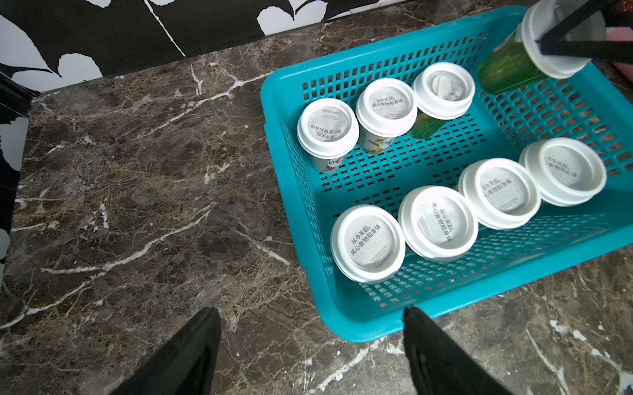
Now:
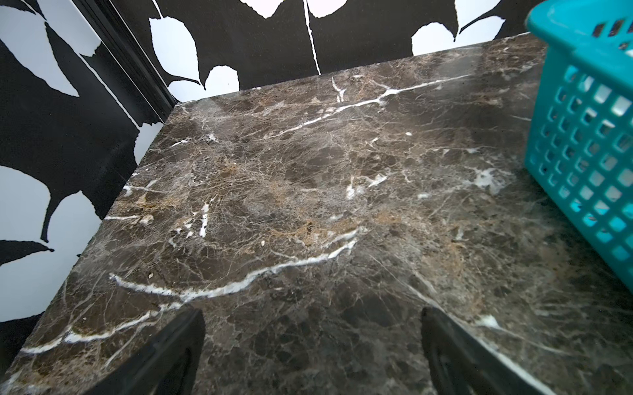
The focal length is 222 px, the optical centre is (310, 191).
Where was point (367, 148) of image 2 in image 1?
[218, 141]
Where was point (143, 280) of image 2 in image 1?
[70, 266]
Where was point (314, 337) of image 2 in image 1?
[188, 267]
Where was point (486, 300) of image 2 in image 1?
[269, 229]
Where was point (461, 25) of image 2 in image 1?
[294, 7]
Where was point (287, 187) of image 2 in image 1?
[163, 181]
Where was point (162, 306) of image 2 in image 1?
[92, 277]
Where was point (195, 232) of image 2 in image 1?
[99, 226]
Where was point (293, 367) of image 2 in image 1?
[178, 283]
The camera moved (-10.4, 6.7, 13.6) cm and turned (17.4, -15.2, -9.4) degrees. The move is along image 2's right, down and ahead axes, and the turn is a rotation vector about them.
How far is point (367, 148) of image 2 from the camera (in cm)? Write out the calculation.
Match in image 1: (218, 141)
Lens distortion: small
Without the rotation = (218, 141) rotated by (-17.4, 15.2, 9.4) degrees = (286, 202)
Parallax in x = 286 − 367 = -81 px
Pixels from centre = 286 − 310 = -24 px
Depth = (focal length × move right − pixels from centre × move ahead) ÷ parallax = (222 × (-10.4) − (-24) × 13.6) ÷ (-81) = (-2308.8 − (-326.4)) ÷ (-81) = -1982.4 ÷ (-81) = 24.5 cm
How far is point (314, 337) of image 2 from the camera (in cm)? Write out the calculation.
Match in image 1: (188, 267)
Lens distortion: small, but non-square pixels can throw off triangulation
Depth ≈ 14.6 cm
